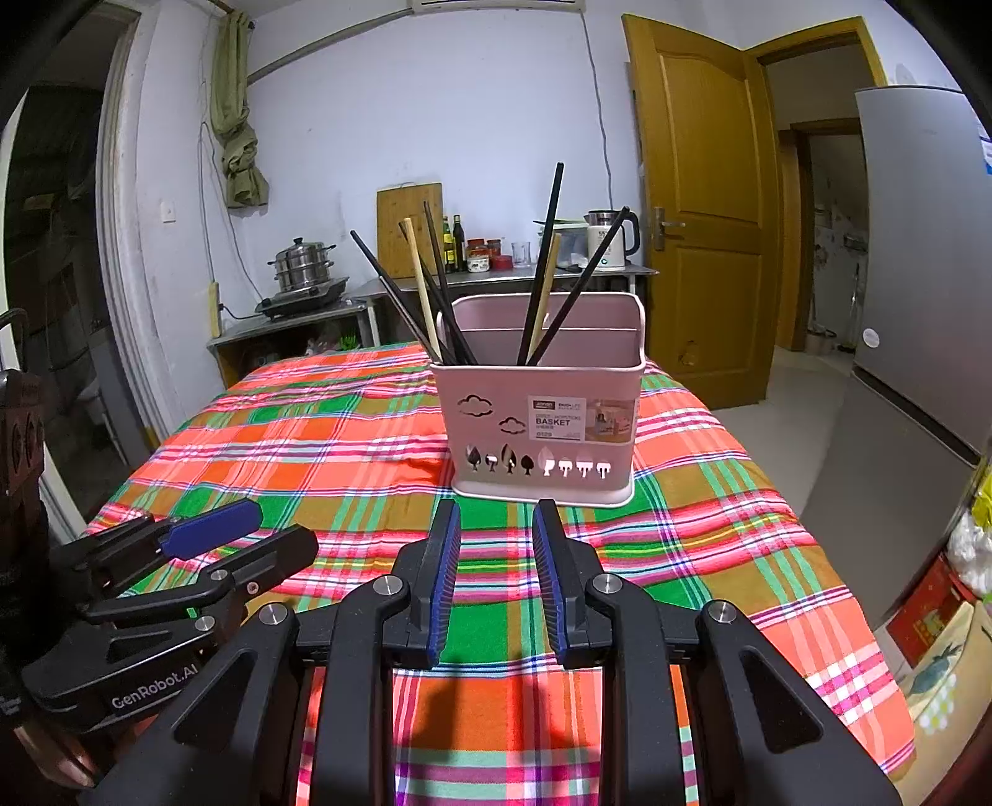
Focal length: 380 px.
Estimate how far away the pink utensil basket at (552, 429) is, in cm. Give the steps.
Physical size ≈ 13.6 cm
Edge pixels: (439, 399), (638, 399)
Size in the image = 638 - 439 = 199 px
Depth = focal length * physical size / size in the image = 380 * 13.6 / 199 = 26.0 cm
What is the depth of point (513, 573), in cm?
22.8
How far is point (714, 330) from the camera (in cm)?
153.2
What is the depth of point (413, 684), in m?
0.16
